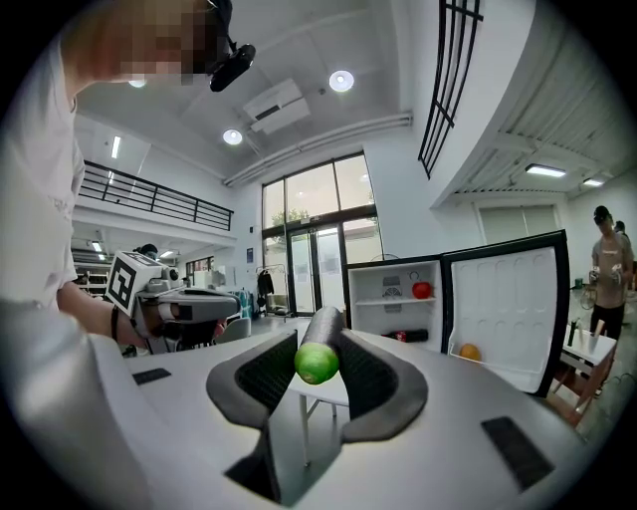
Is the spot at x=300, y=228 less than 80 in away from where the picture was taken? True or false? False
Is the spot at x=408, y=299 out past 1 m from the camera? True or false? False
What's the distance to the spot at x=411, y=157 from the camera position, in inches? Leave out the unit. 117.0
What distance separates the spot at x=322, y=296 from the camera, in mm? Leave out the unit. 3901
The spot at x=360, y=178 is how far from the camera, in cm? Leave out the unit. 371.6
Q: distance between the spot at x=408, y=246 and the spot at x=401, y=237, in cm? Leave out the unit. 24.3
